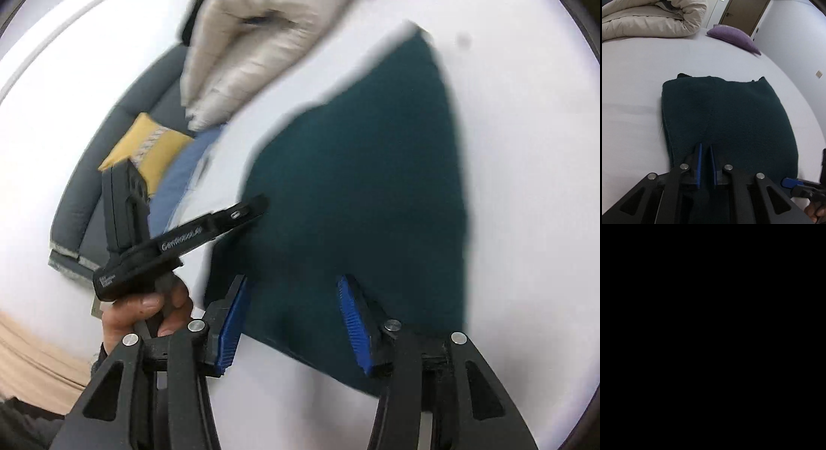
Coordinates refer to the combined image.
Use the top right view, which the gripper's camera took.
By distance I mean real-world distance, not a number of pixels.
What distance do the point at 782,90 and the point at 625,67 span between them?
60.9 cm

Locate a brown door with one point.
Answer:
(743,13)

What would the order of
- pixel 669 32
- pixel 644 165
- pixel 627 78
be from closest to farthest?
pixel 644 165 → pixel 627 78 → pixel 669 32

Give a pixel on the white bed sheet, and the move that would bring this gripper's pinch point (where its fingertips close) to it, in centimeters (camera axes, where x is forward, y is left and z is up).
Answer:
[617,82], offset (0.9, 17.7, 10.5)

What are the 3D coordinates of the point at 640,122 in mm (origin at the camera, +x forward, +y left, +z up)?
(118, 100, -14)

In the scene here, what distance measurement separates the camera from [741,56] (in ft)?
1.587

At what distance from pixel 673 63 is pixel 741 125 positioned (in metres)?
0.219

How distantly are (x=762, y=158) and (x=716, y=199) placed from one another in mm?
83

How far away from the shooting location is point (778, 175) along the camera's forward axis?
11.7cm

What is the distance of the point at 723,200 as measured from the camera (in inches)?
3.20

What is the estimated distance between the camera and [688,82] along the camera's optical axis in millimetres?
155

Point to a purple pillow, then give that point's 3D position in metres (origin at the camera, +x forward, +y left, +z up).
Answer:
[734, 38], at (0.585, -0.157, 0.510)

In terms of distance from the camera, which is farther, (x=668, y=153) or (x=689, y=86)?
(x=689, y=86)

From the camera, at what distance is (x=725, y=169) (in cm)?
7.3

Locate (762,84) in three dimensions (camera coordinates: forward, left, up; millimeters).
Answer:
(223, -114, 65)

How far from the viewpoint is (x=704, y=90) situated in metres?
0.152

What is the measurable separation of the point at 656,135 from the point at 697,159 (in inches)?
2.75

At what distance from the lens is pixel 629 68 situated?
0.170m

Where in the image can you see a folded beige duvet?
[643, 19]

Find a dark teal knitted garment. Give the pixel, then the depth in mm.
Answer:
(724, 113), 144 mm

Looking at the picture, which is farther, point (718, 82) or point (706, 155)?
point (718, 82)

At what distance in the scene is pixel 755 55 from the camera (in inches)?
26.76
